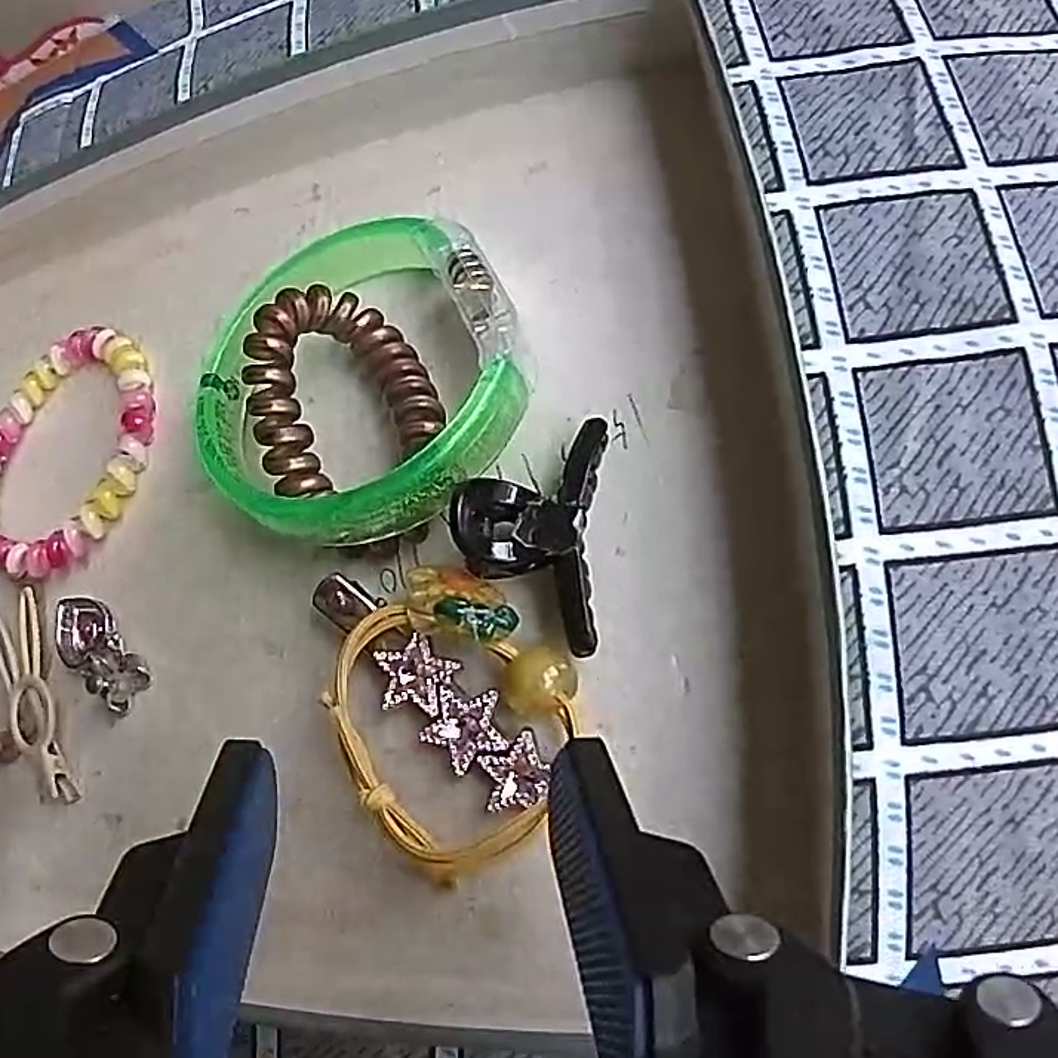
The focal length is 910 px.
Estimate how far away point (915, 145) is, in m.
0.167
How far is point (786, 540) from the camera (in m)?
0.158
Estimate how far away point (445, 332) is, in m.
0.200
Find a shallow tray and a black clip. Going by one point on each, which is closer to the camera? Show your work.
Shallow tray: at (566, 125), depth ~ 20.3 cm
Black clip: at (508, 534), depth ~ 16.3 cm
Comparison: 16.3 < 20.3
Answer: black clip
